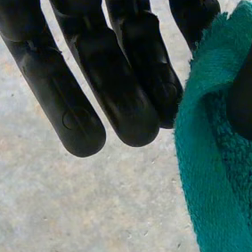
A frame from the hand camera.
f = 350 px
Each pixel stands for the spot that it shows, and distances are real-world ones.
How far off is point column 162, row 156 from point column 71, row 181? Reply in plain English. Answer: The direct distance between point column 71, row 181 and point column 162, row 156 works out to 168 mm.
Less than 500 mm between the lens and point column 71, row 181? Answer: no
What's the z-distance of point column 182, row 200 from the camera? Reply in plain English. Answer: Relative to the camera, point column 182, row 200 sits at a depth of 636 mm.
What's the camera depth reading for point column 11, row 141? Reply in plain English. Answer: Point column 11, row 141 is at a depth of 644 mm.
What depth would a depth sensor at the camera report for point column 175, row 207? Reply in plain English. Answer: Point column 175, row 207 is at a depth of 633 mm.
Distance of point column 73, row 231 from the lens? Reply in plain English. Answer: Point column 73, row 231 sits 628 mm from the camera.
